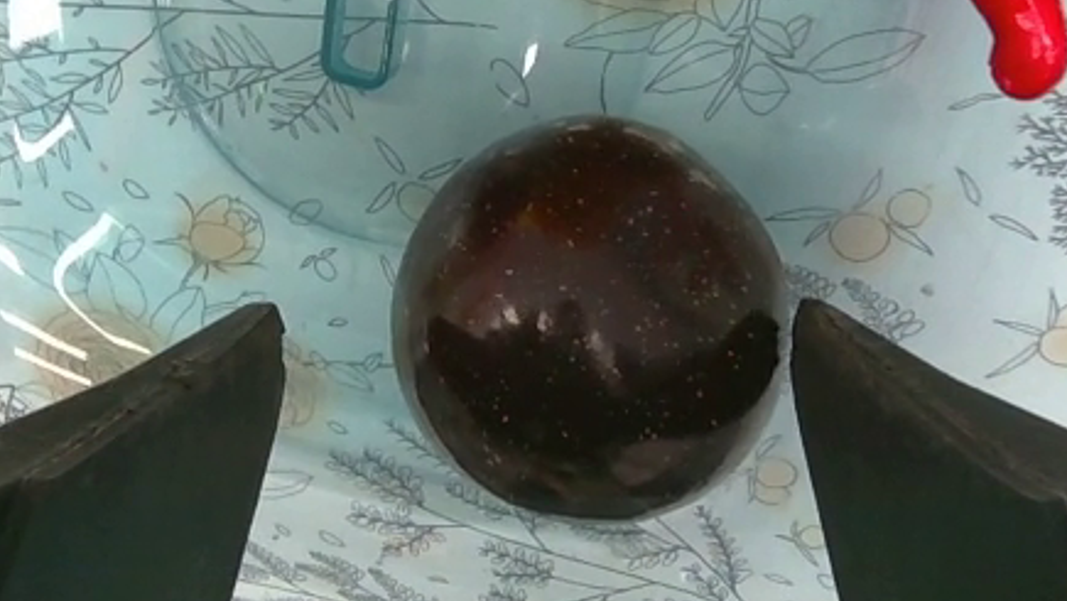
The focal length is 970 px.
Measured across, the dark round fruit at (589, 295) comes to 60 millimeters.
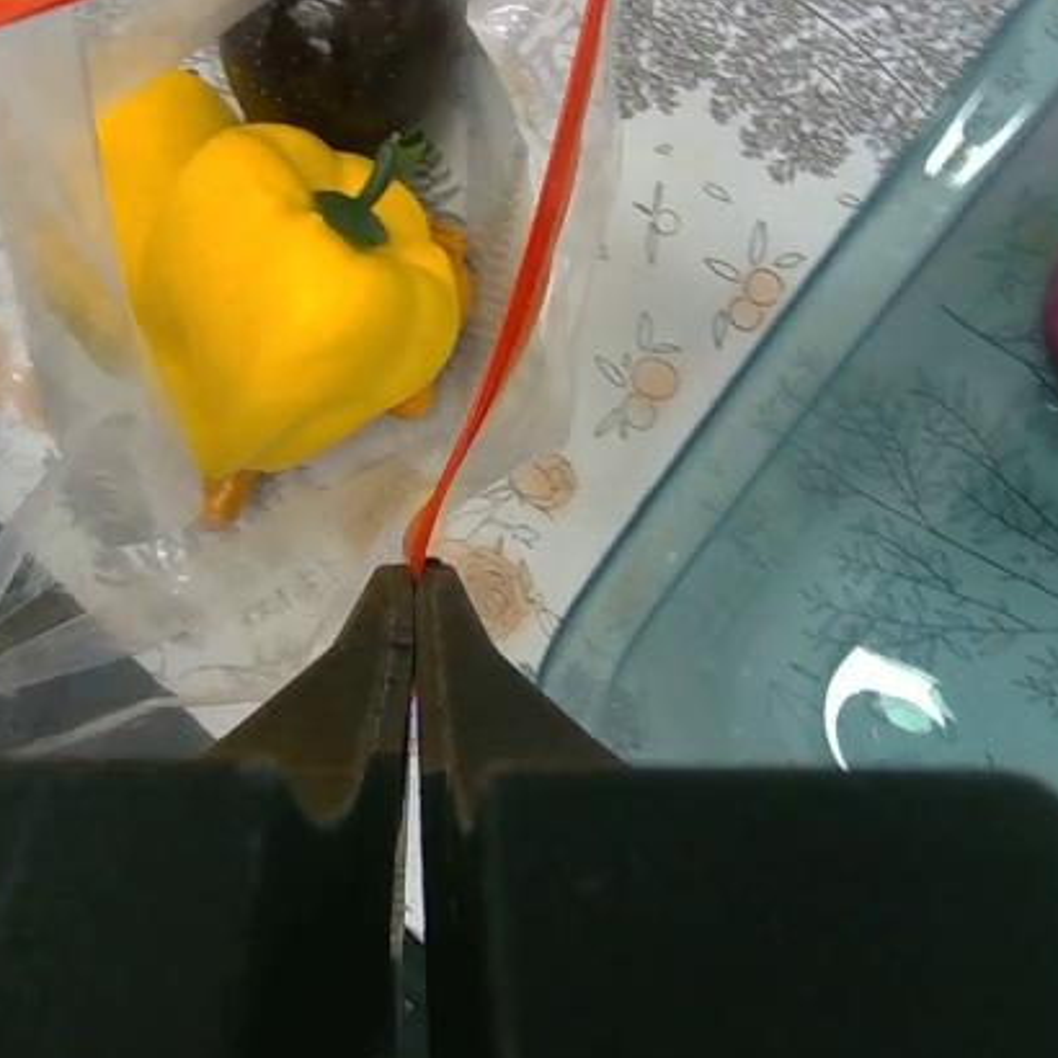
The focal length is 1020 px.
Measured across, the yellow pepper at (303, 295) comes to 77 millimeters.
